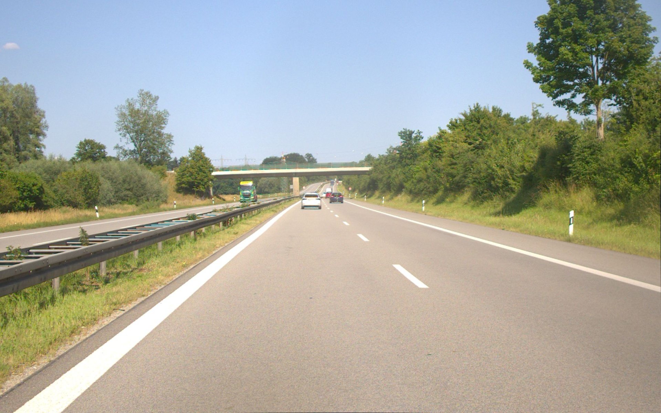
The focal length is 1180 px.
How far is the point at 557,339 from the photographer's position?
12.1 metres

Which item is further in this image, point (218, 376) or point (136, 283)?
point (136, 283)

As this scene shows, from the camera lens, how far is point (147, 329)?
41.8 feet

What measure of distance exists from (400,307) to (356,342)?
358cm

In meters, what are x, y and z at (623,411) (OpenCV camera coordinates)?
(2.08, 1.46, 8.31)

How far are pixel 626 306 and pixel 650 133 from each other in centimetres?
3354

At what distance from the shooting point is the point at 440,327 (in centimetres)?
1335

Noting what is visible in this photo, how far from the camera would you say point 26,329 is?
11970 millimetres

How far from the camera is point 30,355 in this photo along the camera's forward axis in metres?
10.3

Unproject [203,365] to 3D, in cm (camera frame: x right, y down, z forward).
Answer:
(-109, 141, 1025)

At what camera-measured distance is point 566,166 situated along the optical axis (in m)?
59.7

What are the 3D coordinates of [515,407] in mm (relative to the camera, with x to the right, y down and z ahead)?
(1326, 1447, 8374)

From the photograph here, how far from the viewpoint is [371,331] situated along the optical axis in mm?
12732

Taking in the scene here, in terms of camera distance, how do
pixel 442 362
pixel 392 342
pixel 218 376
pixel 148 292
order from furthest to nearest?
pixel 148 292 → pixel 392 342 → pixel 442 362 → pixel 218 376

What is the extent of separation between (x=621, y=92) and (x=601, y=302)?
41953 mm

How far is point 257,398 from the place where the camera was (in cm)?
867

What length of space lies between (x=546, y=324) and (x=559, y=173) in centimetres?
4824

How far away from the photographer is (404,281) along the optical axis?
1953 cm

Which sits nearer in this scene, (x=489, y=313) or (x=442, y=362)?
(x=442, y=362)

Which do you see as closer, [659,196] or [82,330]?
[82,330]

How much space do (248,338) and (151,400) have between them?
11.6 ft

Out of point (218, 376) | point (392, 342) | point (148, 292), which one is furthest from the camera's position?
point (148, 292)

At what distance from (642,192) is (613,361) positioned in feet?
120
